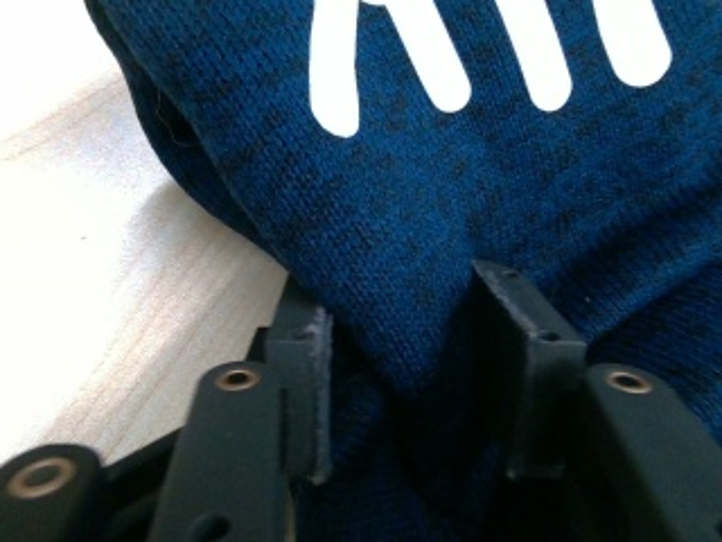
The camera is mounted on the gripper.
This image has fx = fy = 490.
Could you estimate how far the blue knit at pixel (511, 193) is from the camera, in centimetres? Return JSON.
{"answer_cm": 9.4}
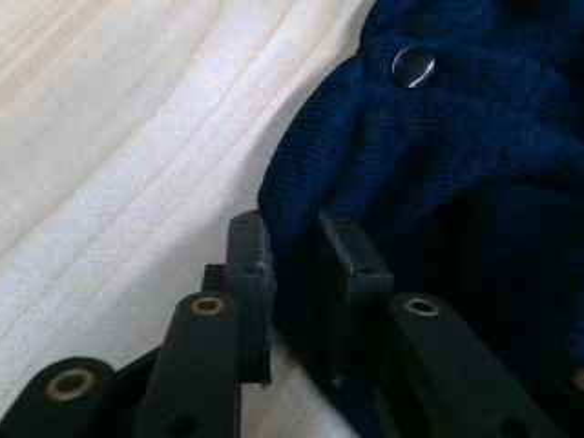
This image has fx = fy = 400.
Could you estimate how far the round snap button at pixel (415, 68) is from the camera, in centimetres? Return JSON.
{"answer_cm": 10.8}
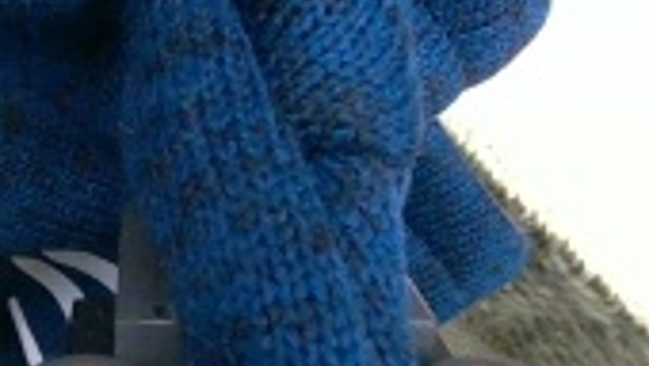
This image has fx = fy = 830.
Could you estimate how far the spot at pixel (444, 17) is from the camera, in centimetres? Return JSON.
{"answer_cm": 11.7}
